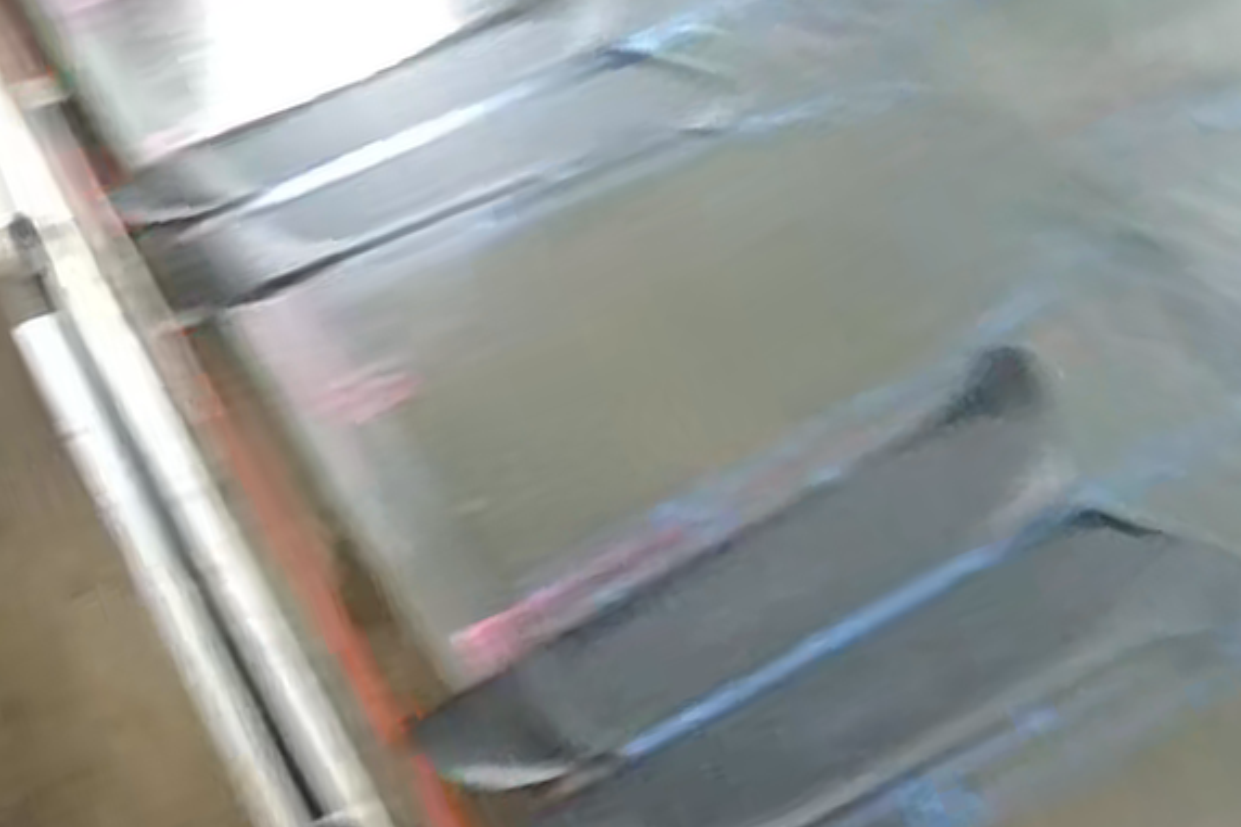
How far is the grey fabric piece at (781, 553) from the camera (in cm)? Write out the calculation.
Endpoints: (457, 786), (1051, 399)
Actual size ~ 38.4 cm
Apparent size = sqrt((1051 - 457)**2 + (786 - 399)**2) = 709 px
Focal length ~ 1550 px
Distance from the camera = focal length * actual size / apparent size = 1550 * 38.4 / 709 = 83.9 cm
